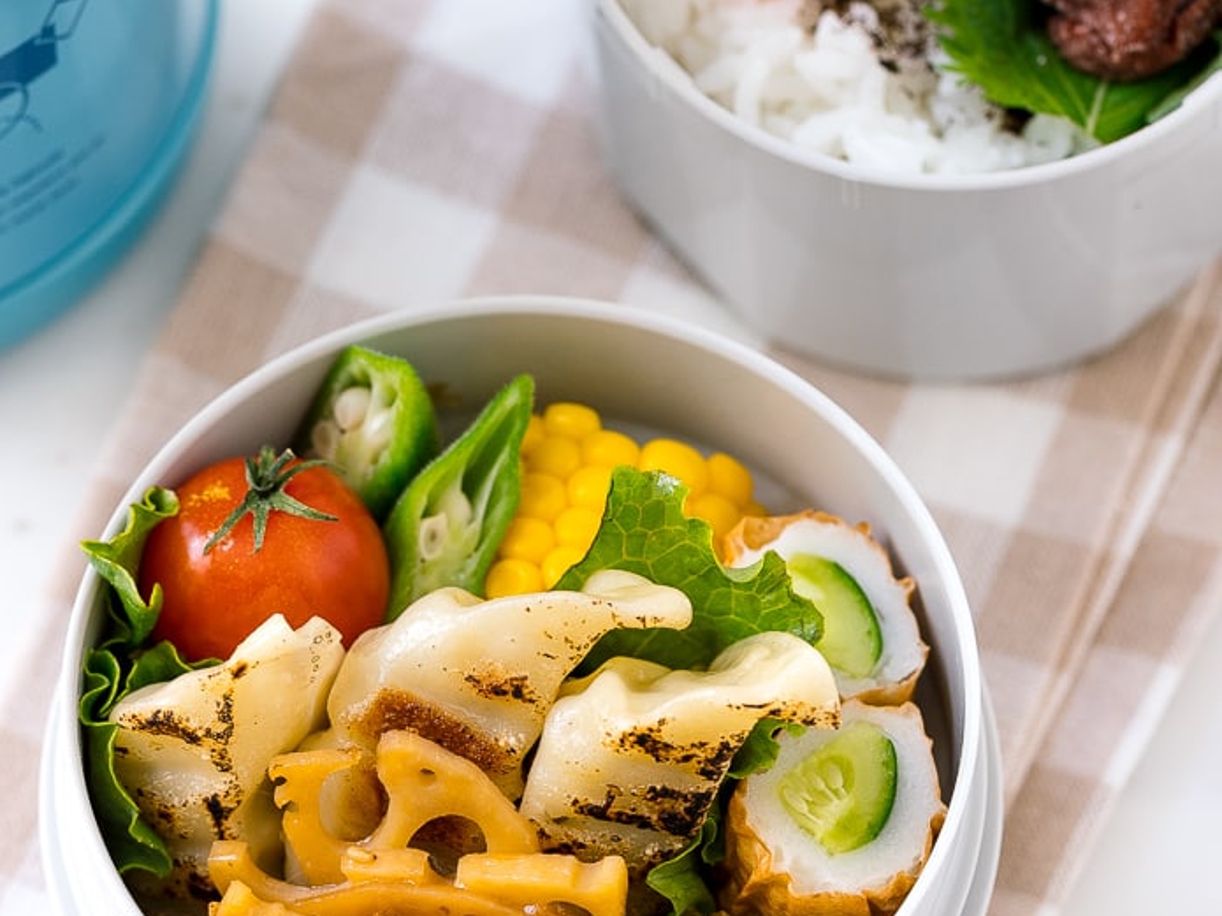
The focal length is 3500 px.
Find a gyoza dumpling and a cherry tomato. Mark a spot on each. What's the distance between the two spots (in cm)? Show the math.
Gyoza dumpling: pixel (489, 665), depth ≈ 43.7 cm
Cherry tomato: pixel (262, 554), depth ≈ 45.0 cm
Gap in the image plane ≈ 3.2 cm
Depth gap = 45.0 - 43.7 = 1.3 cm
Total distance = √(gap in the image plane² + depth gap²) = √(3.2² + 1.3²) = 3.5 cm
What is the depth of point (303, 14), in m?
0.552
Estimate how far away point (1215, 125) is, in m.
0.475
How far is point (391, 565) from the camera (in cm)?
47.0
